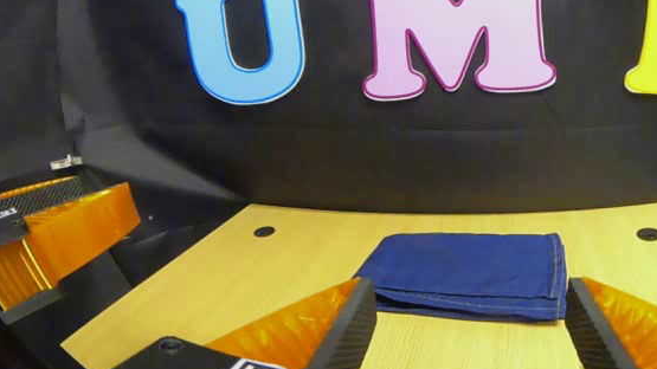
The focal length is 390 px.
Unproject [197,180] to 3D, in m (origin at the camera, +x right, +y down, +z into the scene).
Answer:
(-0.372, 0.001, 1.022)

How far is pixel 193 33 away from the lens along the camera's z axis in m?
0.74

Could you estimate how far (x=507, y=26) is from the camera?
549 mm

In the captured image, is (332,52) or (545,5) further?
(332,52)

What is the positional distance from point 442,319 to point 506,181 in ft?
1.22

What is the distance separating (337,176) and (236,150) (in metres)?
0.26

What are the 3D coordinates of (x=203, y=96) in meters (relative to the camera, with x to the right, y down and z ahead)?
(-0.302, -0.211, 0.830)

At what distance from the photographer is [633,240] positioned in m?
0.55

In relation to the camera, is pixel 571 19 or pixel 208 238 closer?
pixel 571 19

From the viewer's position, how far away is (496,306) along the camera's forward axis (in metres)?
0.49

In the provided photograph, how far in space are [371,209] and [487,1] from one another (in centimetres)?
59.1

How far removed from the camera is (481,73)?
60.7cm

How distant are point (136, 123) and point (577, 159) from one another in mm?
1087

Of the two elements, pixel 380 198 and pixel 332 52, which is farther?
pixel 380 198

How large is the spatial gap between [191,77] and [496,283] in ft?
2.55

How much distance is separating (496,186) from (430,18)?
41.6 centimetres

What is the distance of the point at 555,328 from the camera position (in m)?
0.43

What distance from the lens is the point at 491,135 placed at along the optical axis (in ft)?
2.18

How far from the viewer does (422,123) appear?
696 millimetres

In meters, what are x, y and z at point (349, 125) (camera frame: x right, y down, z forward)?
(0.041, -0.132, 0.751)

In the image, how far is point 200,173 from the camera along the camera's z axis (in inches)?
39.72
